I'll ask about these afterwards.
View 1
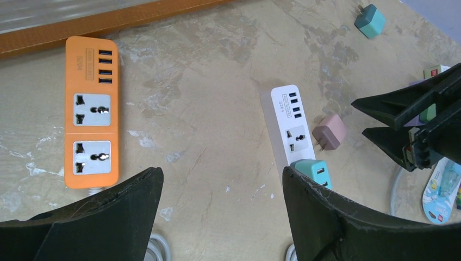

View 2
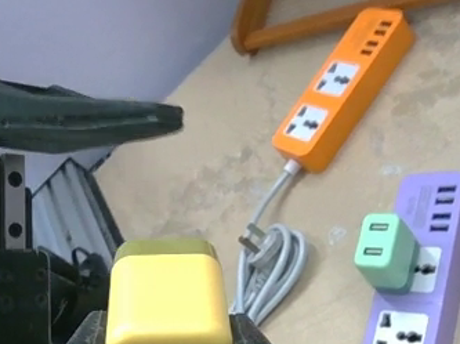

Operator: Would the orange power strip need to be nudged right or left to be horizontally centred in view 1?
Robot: right
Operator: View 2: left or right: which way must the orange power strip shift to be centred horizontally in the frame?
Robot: left
